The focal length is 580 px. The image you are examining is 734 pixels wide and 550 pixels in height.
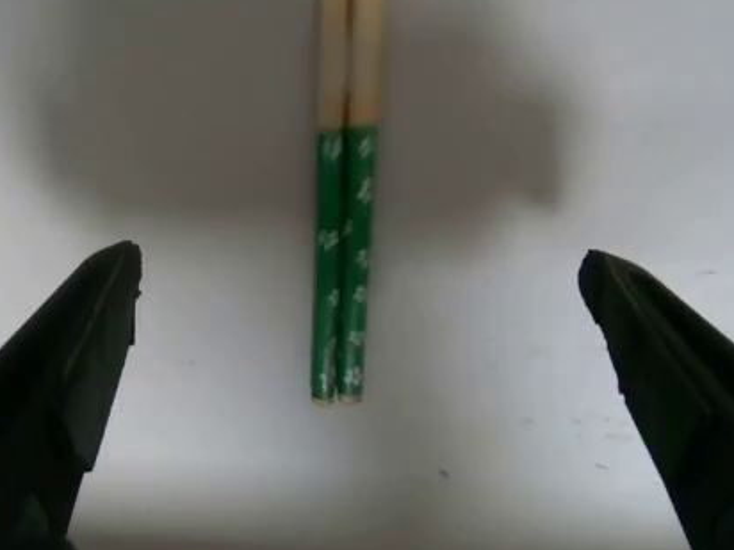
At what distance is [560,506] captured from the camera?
0.187 metres

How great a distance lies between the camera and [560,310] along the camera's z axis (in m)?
0.168

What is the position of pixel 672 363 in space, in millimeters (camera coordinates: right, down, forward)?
(47, 14, 94)

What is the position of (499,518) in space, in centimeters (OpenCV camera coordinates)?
(4.2, 7.7, 18.7)

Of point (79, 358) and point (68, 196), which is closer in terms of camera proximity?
point (79, 358)

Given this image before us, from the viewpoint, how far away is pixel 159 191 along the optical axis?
0.147 m

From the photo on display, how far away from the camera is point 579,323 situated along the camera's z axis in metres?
0.169

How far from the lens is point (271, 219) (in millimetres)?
153

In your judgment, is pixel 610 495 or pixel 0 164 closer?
pixel 0 164

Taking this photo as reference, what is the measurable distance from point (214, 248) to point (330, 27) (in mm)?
63

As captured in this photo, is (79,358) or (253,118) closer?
(79,358)

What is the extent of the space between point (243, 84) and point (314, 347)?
0.233ft

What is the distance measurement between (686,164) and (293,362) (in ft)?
0.389

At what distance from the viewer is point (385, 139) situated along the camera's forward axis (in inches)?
5.89

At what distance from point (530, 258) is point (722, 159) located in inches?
2.22

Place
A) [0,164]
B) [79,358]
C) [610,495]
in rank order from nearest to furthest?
[79,358] < [0,164] < [610,495]

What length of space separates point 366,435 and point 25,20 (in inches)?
5.52

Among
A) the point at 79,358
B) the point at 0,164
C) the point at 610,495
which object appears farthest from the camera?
the point at 610,495

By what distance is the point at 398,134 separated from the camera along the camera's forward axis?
150mm

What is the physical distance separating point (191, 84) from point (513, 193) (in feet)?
0.287

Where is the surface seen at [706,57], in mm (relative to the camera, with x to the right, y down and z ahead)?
(86, -55, 154)

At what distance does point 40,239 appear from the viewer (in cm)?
14.6

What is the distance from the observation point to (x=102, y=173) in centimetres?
14.4
